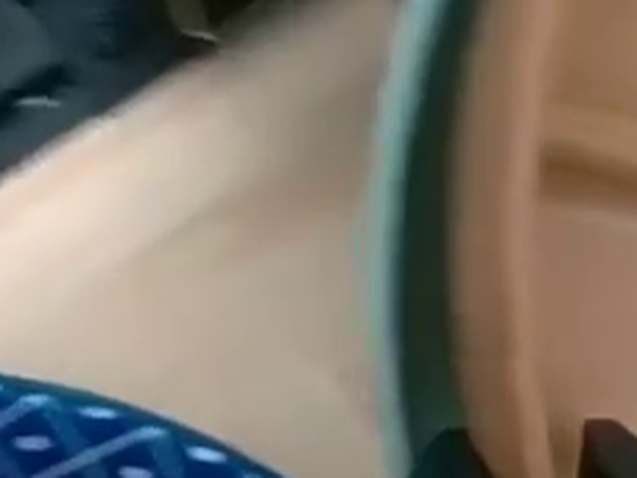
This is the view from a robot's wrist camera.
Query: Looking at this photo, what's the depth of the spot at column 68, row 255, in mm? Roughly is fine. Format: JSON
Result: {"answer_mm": 165}
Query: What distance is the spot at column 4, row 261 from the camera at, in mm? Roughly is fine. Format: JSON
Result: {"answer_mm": 165}
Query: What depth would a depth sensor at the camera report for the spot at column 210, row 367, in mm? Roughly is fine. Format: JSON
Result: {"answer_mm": 160}
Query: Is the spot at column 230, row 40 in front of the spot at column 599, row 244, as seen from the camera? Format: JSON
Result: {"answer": false}
